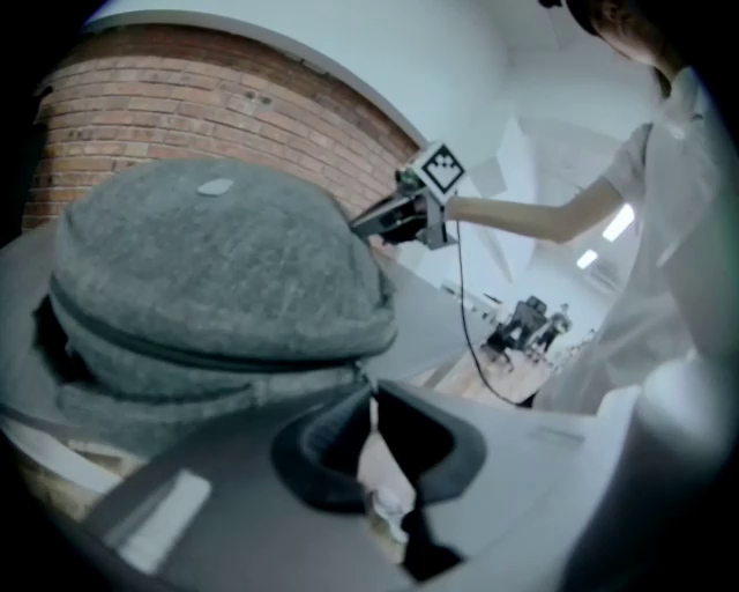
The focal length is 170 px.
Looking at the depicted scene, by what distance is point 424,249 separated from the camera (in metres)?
1.082

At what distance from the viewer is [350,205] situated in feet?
2.735

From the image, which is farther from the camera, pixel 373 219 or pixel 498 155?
pixel 498 155

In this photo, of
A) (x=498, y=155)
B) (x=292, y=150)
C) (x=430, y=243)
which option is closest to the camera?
(x=430, y=243)

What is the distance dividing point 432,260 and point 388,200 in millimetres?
981

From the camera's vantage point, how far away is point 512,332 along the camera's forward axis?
216.0 cm

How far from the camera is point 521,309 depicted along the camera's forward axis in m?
2.028

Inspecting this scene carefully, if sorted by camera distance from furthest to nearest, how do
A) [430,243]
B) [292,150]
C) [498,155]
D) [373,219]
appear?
1. [498,155]
2. [292,150]
3. [430,243]
4. [373,219]

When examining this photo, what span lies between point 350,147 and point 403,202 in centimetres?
73.9

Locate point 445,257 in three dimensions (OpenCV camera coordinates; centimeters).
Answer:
(54.9, -29.1, 120.9)

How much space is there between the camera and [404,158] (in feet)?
2.717

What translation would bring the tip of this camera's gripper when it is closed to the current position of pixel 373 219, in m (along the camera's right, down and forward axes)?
(-0.004, -0.160, 0.116)

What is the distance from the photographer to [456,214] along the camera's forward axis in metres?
0.247

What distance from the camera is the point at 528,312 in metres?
1.948

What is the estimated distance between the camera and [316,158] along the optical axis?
623 mm

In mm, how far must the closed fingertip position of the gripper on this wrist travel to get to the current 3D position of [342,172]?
895

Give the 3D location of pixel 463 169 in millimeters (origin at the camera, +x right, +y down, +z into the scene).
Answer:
(125, -172, 186)

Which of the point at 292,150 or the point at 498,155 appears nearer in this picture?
the point at 292,150

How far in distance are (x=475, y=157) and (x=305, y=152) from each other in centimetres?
97.6

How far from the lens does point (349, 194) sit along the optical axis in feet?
2.620

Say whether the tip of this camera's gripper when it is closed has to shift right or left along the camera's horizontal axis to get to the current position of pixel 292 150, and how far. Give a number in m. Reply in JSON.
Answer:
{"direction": "left", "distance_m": 0.329}

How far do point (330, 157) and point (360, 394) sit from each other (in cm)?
89.7

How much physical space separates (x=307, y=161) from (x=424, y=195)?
693 mm

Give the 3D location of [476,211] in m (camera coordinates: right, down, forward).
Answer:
(0.169, -0.137, 0.236)

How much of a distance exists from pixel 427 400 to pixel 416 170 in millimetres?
234
